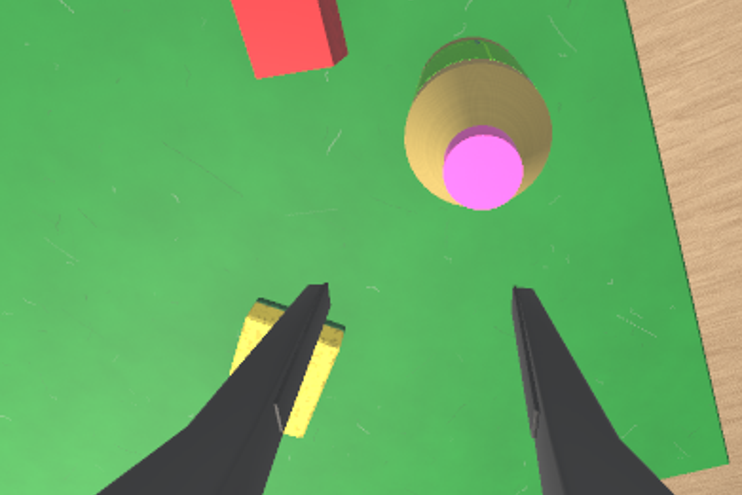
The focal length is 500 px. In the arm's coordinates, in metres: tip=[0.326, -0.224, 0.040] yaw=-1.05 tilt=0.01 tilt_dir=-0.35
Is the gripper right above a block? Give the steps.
Block: pixel (291, 25)
Where the gripper would land: (435, 144)
Error right in the image ≈ -0.075 m
Error up in the image ≈ 0.040 m
Image right, in the arm's axes = (cos(yaw), sin(yaw)) = (cos(-1.05), sin(-1.05)) = (0.498, -0.867)
Image up, in the arm's axes = (-sin(yaw), cos(yaw)) = (0.867, 0.498)
Move = error right · image right + error up · image up = -0.075 · (0.498, -0.867) + 0.040 · (0.867, 0.498) = (-0.003, 0.085) m
Target = tip + move = (0.326, -0.224) + (-0.003, 0.085) = (0.323, -0.139) m
Length of the move = √((-0.003)² + 0.085²) = 0.085 m
Lined up (within 0.02 m)? 0.085 ≥ 0.02, so no
